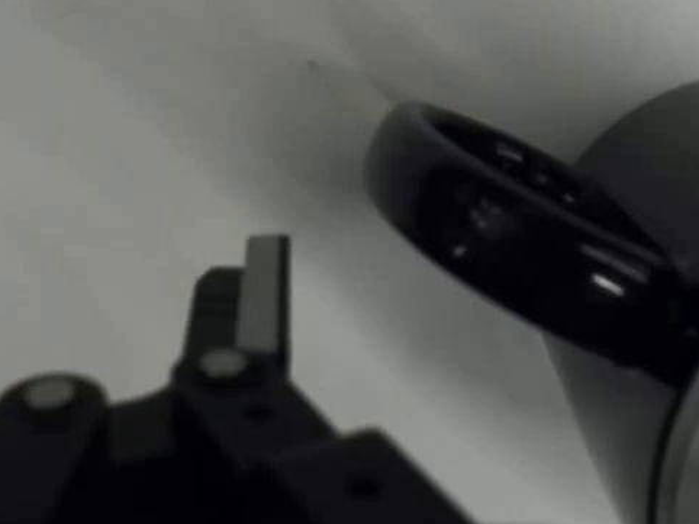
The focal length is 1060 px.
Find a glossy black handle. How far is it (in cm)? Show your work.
Location: (511, 222)
Edges: (373, 144), (683, 321)
Size in the image = √((683 − 373)² + (321 − 144)²) = 357 px
Physical size ≈ 5.0 cm
Distance = focal length × physical size / size in the image = 1060 × 5.0 / 357 = 14.8 cm
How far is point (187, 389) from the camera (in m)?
0.119
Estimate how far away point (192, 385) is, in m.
0.120
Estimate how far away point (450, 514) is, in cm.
9.3
